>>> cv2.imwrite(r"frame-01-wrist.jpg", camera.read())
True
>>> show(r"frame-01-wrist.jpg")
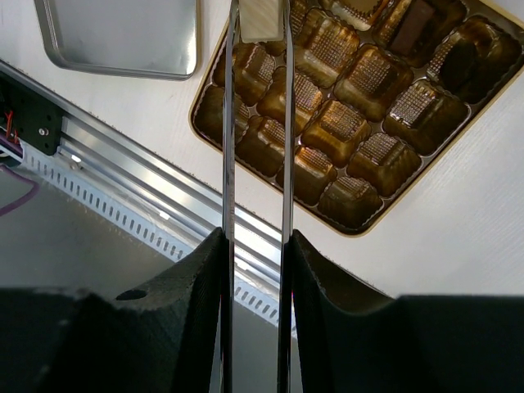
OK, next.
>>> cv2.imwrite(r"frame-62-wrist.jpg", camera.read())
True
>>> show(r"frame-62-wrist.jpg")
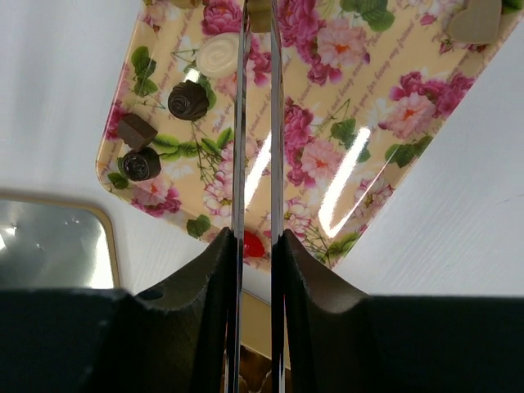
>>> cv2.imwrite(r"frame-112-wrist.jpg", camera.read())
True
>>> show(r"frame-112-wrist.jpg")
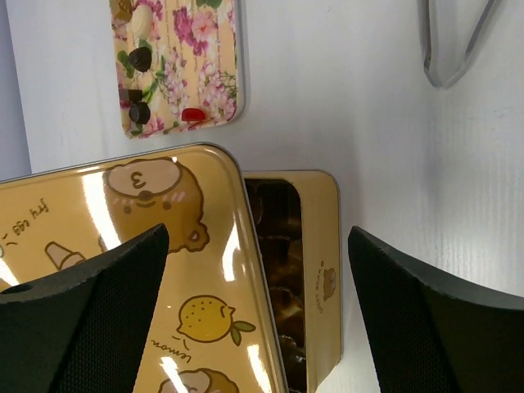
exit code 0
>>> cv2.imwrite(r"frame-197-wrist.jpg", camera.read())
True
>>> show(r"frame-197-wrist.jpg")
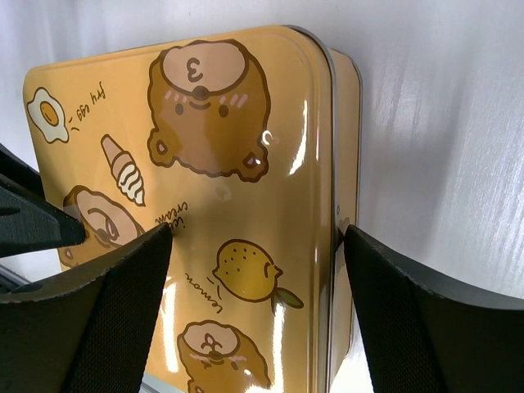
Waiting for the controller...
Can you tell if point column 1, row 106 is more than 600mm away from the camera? No
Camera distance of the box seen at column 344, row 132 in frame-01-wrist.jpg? About 267mm
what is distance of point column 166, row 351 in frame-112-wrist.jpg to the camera About 181mm
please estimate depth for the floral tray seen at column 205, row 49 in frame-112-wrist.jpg About 329mm
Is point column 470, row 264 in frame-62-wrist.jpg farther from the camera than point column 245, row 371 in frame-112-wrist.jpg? Yes
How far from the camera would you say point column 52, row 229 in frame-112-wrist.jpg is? About 175mm
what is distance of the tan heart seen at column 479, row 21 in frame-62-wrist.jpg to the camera About 190mm
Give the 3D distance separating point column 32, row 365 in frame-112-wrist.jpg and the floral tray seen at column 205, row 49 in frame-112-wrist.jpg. About 324mm
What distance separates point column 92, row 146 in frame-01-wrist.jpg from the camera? About 390mm
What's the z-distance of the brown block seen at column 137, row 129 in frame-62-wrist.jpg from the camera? About 237mm
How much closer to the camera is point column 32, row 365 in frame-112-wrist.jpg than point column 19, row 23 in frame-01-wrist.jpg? 288mm
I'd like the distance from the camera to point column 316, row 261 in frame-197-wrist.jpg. About 118mm
